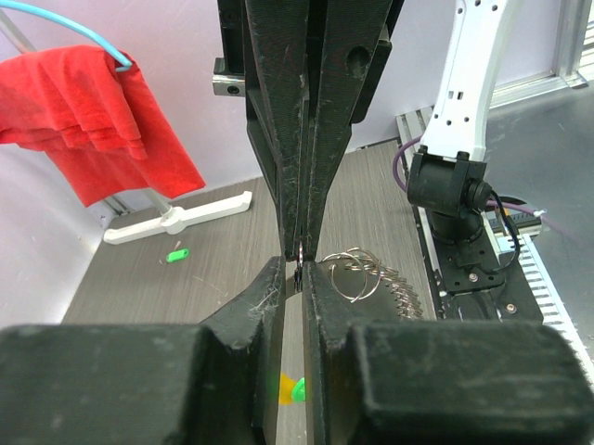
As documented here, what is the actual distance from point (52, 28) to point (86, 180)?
0.262 meters

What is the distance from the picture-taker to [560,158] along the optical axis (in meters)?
0.531

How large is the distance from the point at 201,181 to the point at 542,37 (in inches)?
24.54

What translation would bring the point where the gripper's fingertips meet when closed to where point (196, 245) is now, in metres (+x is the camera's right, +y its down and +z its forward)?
(-0.196, 0.025, 0.567)

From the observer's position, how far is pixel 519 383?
32 mm

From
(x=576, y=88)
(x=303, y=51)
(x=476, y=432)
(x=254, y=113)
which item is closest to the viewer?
(x=476, y=432)

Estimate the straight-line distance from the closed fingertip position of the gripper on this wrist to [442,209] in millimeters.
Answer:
323

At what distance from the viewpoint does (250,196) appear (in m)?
0.732

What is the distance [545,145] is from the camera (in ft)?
1.824

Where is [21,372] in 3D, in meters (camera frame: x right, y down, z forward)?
(-0.025, 0.014, 0.033)

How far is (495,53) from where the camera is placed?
36.8 centimetres

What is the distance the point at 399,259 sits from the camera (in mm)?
526

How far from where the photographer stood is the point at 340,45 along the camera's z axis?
0.391ft

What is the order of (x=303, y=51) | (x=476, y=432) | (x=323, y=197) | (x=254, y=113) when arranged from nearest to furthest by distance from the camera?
(x=476, y=432), (x=303, y=51), (x=323, y=197), (x=254, y=113)

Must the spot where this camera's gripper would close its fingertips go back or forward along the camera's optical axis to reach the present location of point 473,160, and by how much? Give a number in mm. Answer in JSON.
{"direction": "forward", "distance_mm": 247}

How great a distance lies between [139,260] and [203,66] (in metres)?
0.408

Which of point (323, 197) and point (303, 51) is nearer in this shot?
point (303, 51)

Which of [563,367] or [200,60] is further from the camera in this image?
[200,60]

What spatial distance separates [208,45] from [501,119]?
0.527m

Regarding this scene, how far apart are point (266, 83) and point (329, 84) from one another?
2.1cm

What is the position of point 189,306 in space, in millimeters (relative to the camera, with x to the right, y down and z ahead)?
(-184, 141, 621)

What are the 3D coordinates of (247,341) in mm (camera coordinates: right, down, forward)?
(-9, 21, 66)

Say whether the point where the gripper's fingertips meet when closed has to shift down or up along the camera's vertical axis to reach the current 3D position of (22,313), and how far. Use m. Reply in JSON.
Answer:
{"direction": "down", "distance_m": 0.152}

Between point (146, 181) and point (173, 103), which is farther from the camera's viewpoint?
point (173, 103)

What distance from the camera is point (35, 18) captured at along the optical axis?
60.3 cm

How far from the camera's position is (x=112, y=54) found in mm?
431

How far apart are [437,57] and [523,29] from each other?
136 mm
